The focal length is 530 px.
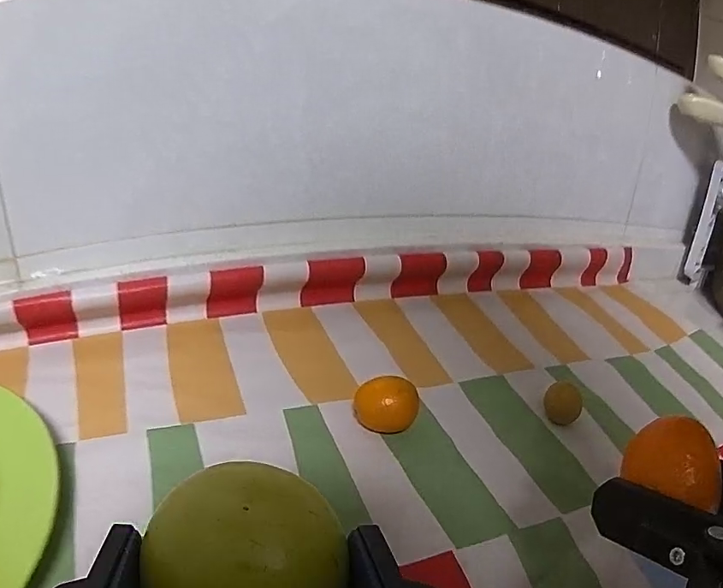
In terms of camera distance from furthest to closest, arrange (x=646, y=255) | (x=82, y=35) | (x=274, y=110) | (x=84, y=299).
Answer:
(x=646, y=255), (x=274, y=110), (x=84, y=299), (x=82, y=35)

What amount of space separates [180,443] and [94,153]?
19.7 centimetres

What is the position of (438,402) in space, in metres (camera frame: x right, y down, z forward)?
(0.048, 0.064, 0.316)

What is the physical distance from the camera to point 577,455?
11.38 inches

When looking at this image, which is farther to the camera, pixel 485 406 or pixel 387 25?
pixel 387 25

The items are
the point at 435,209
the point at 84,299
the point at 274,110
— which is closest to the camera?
the point at 84,299

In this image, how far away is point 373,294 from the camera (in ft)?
1.37

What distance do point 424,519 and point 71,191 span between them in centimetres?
29.4

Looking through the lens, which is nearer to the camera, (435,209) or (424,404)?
(424,404)

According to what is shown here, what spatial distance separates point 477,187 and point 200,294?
24.6cm

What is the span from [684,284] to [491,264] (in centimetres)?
34.5

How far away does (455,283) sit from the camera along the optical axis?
446 millimetres

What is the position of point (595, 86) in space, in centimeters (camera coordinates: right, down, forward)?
(22.7, -20.2, 43.8)

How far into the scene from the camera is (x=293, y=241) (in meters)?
0.39

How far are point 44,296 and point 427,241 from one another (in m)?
0.29

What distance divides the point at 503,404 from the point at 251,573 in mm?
262

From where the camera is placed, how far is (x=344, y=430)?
0.28 m

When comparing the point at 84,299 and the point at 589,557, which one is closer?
the point at 589,557

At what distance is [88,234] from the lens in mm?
326

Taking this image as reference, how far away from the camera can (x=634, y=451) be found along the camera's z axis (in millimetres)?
147

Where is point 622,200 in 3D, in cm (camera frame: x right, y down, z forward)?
(28.6, -11.2, 51.9)

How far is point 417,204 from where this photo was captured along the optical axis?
1.390 ft

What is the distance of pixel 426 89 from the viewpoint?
379 mm
